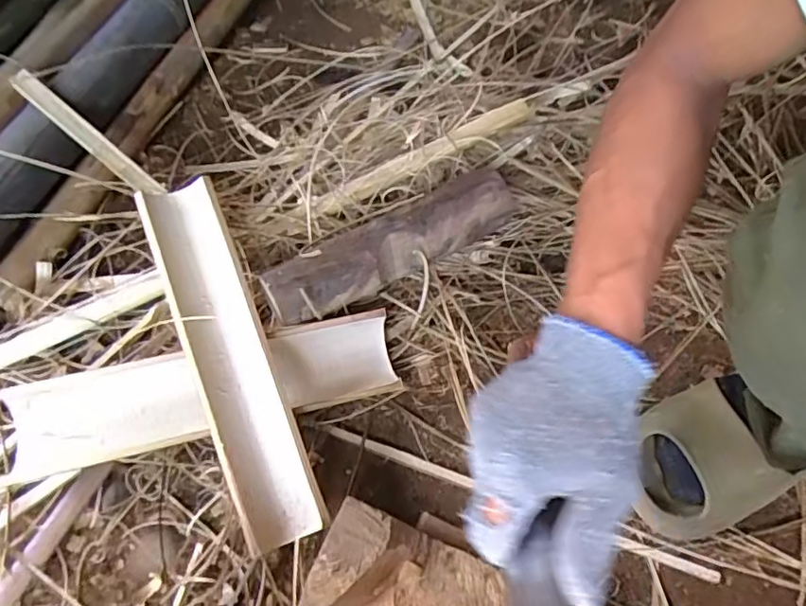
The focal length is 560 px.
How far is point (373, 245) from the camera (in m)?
0.549
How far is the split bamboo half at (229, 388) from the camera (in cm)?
50.8
